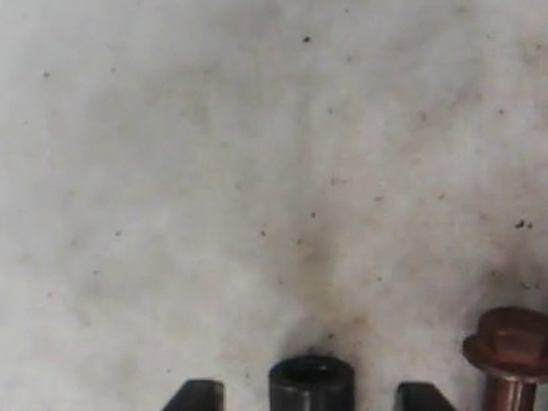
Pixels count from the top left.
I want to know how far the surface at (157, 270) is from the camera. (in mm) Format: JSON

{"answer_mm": 151}

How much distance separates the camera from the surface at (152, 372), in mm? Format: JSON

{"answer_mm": 154}

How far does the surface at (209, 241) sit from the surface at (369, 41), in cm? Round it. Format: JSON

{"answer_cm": 5}

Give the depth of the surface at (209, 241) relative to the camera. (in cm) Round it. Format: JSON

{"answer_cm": 15}

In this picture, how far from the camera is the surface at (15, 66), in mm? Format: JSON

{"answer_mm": 144}

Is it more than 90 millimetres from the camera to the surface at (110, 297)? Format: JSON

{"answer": true}

